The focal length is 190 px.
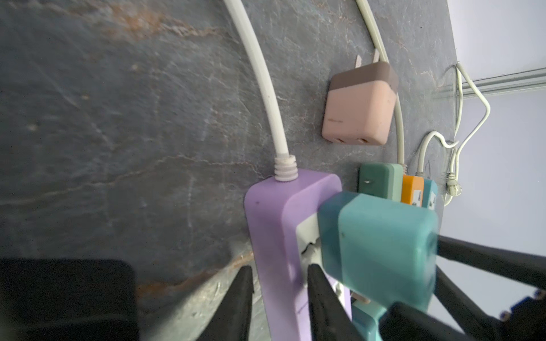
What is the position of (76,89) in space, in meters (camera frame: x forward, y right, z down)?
(0.063, -0.065, -0.024)

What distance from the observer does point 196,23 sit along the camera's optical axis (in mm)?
84

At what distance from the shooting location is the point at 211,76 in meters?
0.090

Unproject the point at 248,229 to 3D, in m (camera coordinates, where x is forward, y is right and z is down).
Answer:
(0.110, -0.016, 0.033)

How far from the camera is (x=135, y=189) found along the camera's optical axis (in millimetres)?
75

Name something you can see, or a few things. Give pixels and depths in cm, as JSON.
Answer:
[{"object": "teal two-port plug adapter", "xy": [381, 245], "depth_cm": 7.6}, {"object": "lilac plastic power strip", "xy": [266, 224], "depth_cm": 9.5}]

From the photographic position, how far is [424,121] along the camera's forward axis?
1.073ft

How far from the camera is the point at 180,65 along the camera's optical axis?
8.2cm

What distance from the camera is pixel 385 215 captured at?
0.080 m

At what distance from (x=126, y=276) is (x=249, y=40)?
104mm

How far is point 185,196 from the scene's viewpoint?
87mm

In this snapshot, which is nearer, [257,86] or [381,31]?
[257,86]

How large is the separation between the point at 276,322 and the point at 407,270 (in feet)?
0.270

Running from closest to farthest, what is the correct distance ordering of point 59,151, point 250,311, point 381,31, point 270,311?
point 59,151
point 250,311
point 270,311
point 381,31

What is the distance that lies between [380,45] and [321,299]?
8.31 inches

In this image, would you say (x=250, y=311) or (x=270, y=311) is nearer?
(x=250, y=311)

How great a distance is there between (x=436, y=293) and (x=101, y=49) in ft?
0.622

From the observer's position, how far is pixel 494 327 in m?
0.102
